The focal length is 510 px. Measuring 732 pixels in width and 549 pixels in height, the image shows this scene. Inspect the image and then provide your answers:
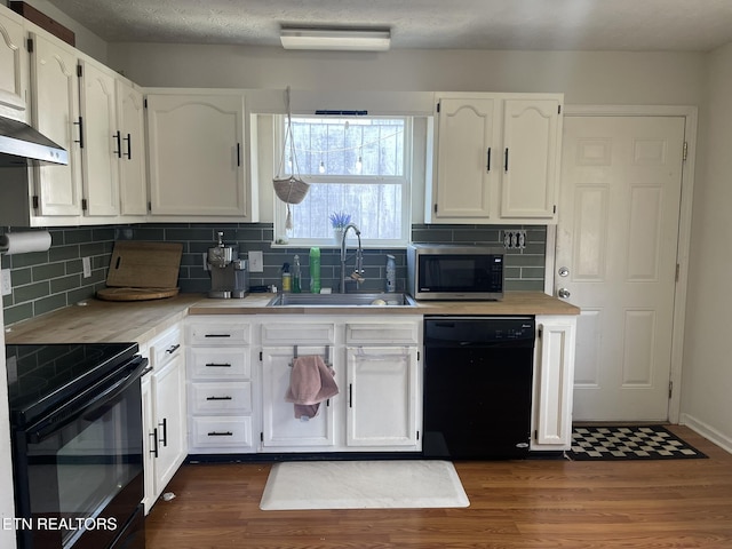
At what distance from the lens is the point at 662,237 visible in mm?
3312

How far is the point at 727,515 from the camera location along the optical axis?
2387mm

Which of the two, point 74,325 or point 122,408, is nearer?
point 122,408

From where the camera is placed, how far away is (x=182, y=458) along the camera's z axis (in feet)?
8.83

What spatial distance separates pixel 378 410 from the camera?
2.81 metres

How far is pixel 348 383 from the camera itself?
2.78 metres

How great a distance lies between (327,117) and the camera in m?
3.17

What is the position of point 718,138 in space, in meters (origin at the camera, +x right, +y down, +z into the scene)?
(2.16, -0.83, 3.10)

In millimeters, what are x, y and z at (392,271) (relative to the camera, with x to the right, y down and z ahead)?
(172, -18, 3232)

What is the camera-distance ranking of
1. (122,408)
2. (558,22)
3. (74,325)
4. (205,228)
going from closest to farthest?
(122,408) < (74,325) < (558,22) < (205,228)

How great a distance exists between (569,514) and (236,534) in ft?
5.05

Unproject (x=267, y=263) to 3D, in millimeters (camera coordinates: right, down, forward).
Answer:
(-646, -71, 3307)

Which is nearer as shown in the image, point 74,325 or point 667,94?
point 74,325

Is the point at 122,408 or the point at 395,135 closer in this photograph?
the point at 122,408

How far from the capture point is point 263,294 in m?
3.16

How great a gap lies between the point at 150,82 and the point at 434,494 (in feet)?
9.54

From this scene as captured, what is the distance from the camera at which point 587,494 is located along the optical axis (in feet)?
8.40

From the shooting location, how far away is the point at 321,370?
271cm

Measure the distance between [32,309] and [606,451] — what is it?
3197mm

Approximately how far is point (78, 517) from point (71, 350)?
1.93 ft

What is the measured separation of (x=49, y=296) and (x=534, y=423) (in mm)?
2650

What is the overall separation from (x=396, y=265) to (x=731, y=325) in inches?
80.1

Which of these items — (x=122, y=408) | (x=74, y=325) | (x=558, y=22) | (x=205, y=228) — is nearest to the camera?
(x=122, y=408)
